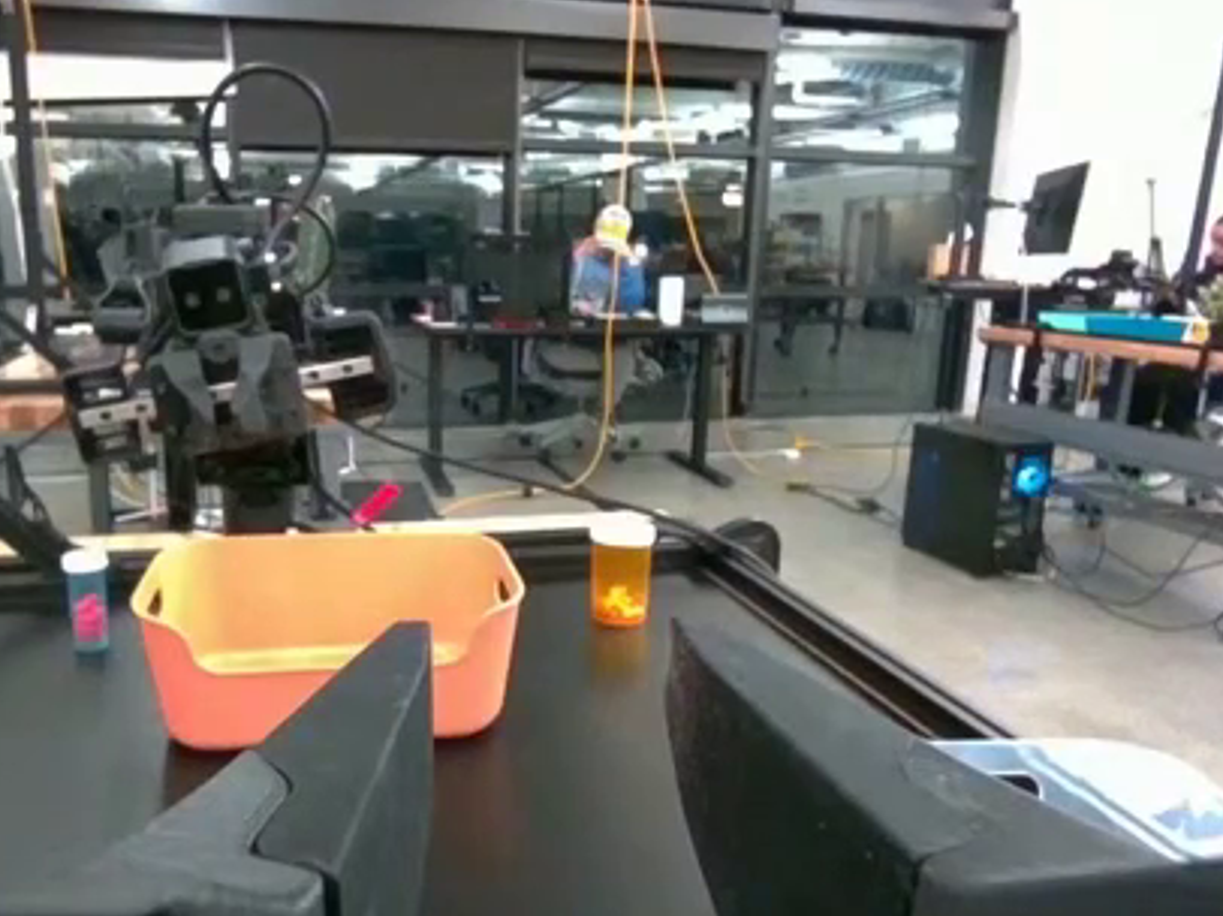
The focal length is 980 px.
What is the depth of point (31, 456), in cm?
184.2
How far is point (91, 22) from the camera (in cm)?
437.4
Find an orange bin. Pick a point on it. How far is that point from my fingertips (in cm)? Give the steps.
Where the fingertips would meet: pixel (573, 668), depth ≈ 10.9 cm
Orange bin: pixel (263, 610), depth ≈ 60.1 cm
Ahead = object depth - fingertip depth = 60.1 - 10.9 = 49.2 cm
Right of the fingertips ≈ -14.2 cm
Down from the fingertips ≈ 4.8 cm
Straight-line distance = sqrt(ahead^2 + right^2 + down^2) = sqrt(49.2^2 + (-14.2)^2 + 4.8^2) = 51.4 cm
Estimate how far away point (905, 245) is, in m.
5.103
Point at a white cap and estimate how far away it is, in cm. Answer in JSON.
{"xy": [82, 558], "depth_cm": 62.7}
